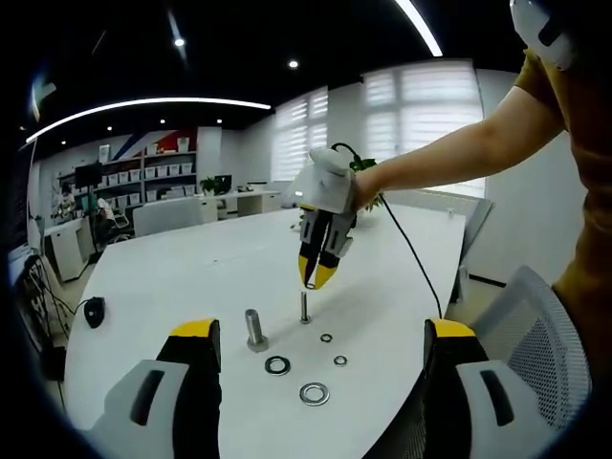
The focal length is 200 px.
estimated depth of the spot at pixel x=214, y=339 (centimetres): 8.6
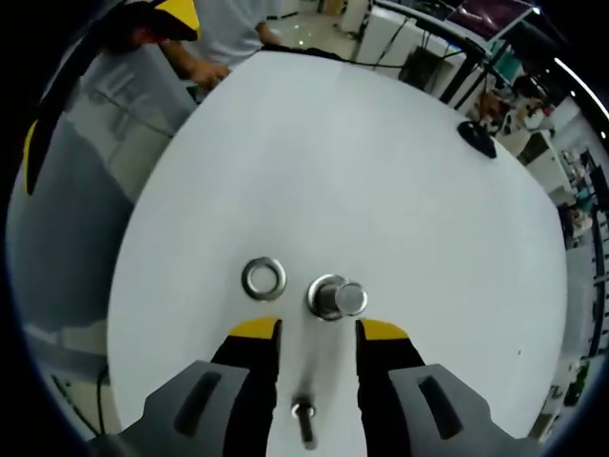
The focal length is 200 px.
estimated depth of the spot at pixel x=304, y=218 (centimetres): 17.2
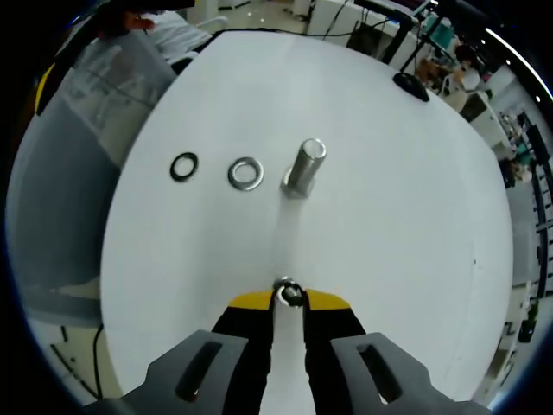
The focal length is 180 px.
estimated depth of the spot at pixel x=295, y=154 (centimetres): 18.5
